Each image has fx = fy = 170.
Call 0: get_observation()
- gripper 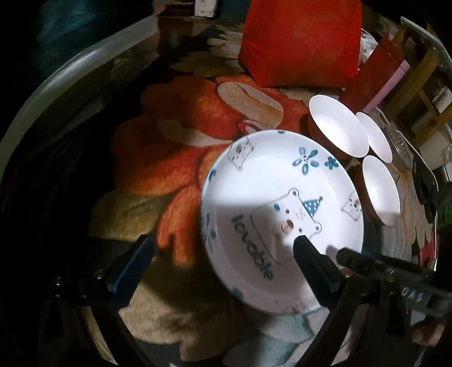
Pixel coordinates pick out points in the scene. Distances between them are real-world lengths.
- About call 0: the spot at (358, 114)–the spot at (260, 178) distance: 0.240m.
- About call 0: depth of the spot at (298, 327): 0.135m.
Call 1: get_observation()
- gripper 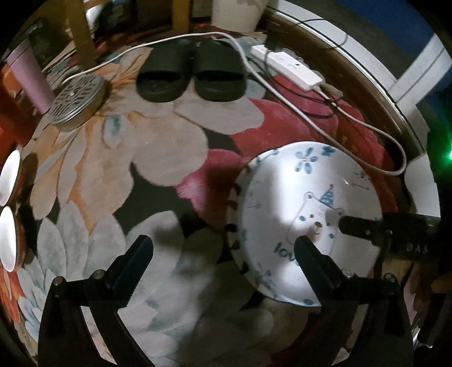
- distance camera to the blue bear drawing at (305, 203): 0.192m.
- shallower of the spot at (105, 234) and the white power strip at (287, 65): The spot at (105, 234).
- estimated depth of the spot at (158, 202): 0.200m.
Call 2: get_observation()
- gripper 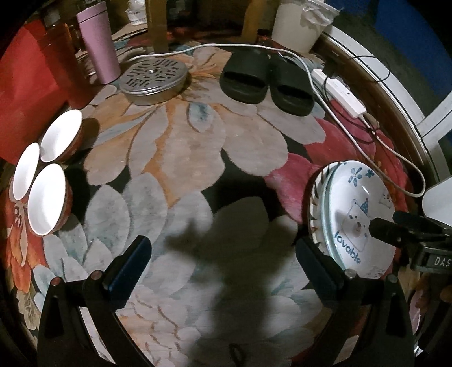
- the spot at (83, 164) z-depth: 0.219m.
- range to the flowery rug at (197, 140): 0.255m.
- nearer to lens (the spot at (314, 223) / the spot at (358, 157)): The spot at (314, 223).
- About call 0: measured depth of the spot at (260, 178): 0.181m.
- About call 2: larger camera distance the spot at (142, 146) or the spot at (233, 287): The spot at (142, 146).
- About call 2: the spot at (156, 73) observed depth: 0.260m.
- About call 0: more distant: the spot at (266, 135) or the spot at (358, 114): The spot at (358, 114).
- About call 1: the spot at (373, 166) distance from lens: 0.290m.
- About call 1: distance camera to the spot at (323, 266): 0.074m.
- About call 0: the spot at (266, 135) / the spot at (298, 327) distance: 0.217m.
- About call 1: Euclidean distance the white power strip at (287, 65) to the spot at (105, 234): 0.467m.
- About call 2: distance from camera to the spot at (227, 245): 0.208m.
